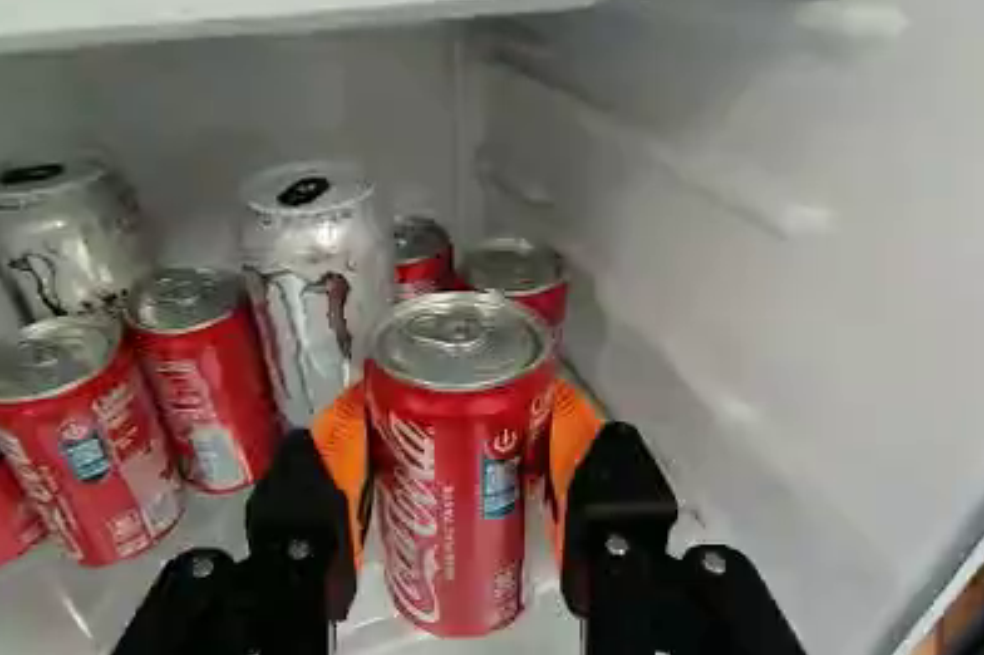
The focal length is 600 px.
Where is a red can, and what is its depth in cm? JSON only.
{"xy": [58, 390], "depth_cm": 22.9}
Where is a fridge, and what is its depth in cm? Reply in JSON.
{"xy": [867, 204], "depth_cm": 17.7}
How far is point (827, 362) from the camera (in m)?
0.203
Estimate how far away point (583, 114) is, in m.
0.306
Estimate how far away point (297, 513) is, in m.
0.133
